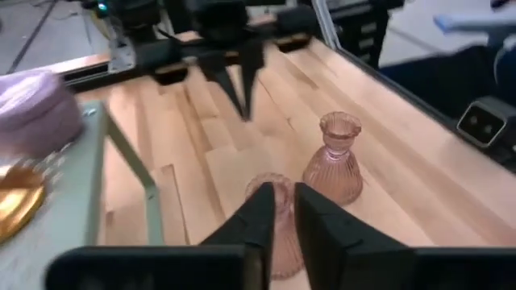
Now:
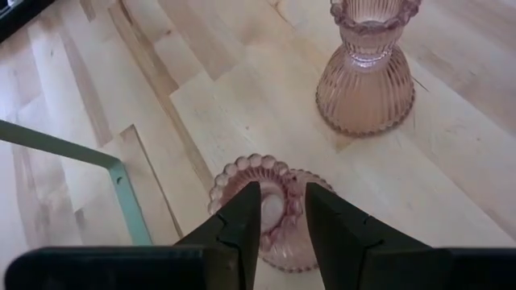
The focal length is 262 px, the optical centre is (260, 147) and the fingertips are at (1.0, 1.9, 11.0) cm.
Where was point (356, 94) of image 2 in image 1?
[327, 176]
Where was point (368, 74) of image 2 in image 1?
[335, 164]
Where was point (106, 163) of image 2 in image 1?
[146, 184]
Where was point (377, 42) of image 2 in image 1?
[341, 144]
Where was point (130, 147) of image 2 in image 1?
[165, 177]
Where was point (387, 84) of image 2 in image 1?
[345, 174]
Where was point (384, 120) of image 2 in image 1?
[342, 196]
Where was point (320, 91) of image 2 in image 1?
[305, 174]
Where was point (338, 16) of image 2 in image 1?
[322, 127]
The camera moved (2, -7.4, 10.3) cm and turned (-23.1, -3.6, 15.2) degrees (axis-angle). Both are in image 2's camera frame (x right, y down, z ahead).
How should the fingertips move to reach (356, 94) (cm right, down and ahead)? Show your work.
Match in image 1: (327, 176)
Lens distortion: small
With the camera's turn undone = (327, 176) rotated by (23.1, 3.6, -15.2) degrees = (340, 46)
Parallax in y = 46 - 94 = -48 px
Pixels from centre = 46 - 147 = -101 px
Depth = (focal length * move down - pixels from centre * move ahead) / parallax = (262 * (-7.4) - (-101) * 10.3) / (-48) = (-1938.8 - (-1040.3)) / (-48) = -898.5 / (-48) = 18.7 cm
Right of the camera = (x - centre x) * depth / focal length = (356 - 260) * 18.7 / 262 = 6.9 cm
Down from the camera = (y - centre y) * depth / focal length = (94 - 147) * 18.7 / 262 = -3.8 cm
Offset = (right, down, depth) - fingertips = (6.9, -3.8, 18.7) - (1.0, 1.9, 11.0) = (5.9, -5.7, 7.7) cm
Between the fingers? no
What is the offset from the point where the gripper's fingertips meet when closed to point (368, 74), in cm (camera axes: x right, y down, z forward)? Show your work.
Match in image 1: (335, 164)
Lens distortion: small
With the camera's turn undone = (335, 164) rotated by (23.1, 3.6, -15.2) degrees = (347, 30)
Parallax in y = 30 - 74 = -44 px
Pixels from centre = 30 - 147 = -117 px
Depth = (focal length * move down - pixels from centre * move ahead) / parallax = (262 * (-7.4) - (-117) * 10.3) / (-44) = (-1938.8 - (-1205.1)) / (-44) = -733.7 / (-44) = 16.7 cm
Right of the camera: about 7.0 cm
Down from the camera: about -4.7 cm
Offset = (right, down, depth) - fingertips = (7.0, -4.7, 16.7) - (1.0, 1.9, 11.0) = (6.0, -6.6, 5.7) cm
Between the fingers? no
